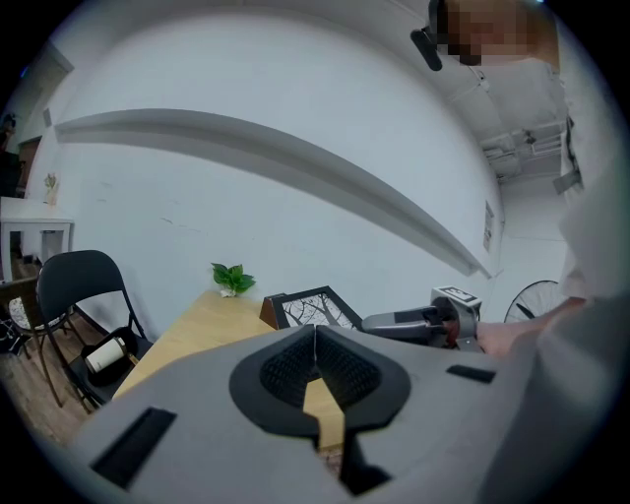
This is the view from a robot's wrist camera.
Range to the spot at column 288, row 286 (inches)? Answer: 30.0 in.
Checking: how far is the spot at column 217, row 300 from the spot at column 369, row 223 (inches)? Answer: 35.6 in.
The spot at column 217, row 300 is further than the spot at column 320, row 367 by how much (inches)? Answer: 19.1 in.
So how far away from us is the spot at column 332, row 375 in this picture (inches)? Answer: 3.3 in.
